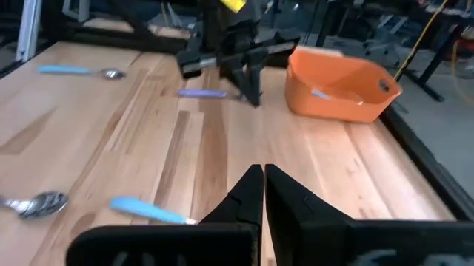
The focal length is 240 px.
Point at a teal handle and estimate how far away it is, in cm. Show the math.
Location: (127, 204)
Edges: (111, 200), (184, 218)
Span in pixels = sqrt((184 - 111)**2 + (218 - 200)**2) = 75 px
Real span ~ 8.6 cm
Distance = focal length * real span / span in pixels = 240 * 8.6 / 75 = 27.5 cm
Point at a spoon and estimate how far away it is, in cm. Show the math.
Location: (48, 202)
Edges: (33, 197), (35, 218)
Span in pixels = sqrt((35 - 33)**2 + (218 - 197)**2) = 21 px
Real span ~ 2.2 cm
Distance = focal length * real span / span in pixels = 240 * 2.2 / 21 = 25.1 cm
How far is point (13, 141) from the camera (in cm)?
32.0
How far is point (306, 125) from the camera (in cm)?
44.6
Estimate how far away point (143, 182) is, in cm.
30.3
